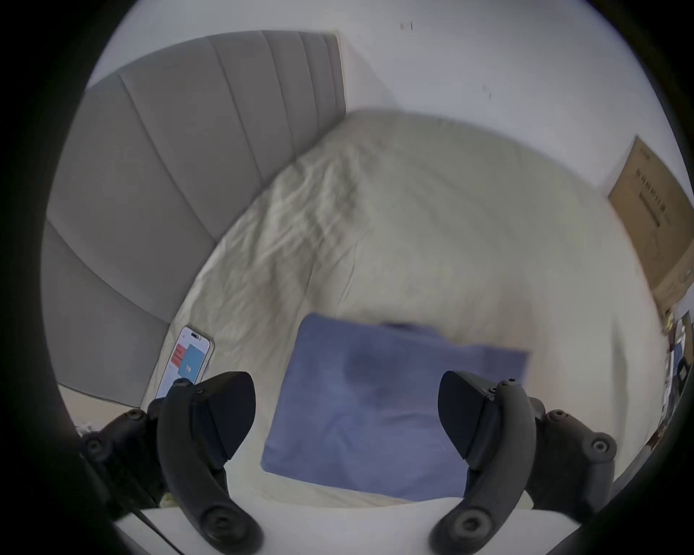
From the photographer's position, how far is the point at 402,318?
0.240 metres

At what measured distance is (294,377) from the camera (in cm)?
20.4

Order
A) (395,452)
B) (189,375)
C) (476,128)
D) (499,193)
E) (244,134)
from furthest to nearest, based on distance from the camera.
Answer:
(476,128), (499,193), (244,134), (189,375), (395,452)

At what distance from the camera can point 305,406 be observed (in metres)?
0.187

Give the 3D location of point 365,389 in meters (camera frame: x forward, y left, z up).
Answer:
(0.189, -0.018, -0.114)

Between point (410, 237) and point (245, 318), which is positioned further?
point (410, 237)

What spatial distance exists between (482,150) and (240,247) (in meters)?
0.743

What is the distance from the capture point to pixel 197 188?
247 mm

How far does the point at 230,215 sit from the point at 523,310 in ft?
1.703

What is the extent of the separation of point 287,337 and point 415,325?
6.14 inches

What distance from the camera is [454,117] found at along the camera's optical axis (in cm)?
60.9

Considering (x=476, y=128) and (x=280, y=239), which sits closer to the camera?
(x=280, y=239)

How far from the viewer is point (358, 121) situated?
63.8cm

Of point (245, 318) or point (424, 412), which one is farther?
point (245, 318)

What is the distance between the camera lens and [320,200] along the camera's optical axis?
0.365m

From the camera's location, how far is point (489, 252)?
28.1 centimetres

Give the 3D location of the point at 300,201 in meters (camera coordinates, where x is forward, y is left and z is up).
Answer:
(0.370, 0.090, 0.149)

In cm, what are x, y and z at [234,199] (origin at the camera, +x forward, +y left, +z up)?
(33.2, 21.4, 14.9)

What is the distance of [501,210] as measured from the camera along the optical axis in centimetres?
33.1

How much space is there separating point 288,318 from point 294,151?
0.433 m

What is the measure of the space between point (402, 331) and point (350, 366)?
6.9cm

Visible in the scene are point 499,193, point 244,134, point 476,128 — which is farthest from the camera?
point 476,128

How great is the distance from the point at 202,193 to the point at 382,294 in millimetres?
322
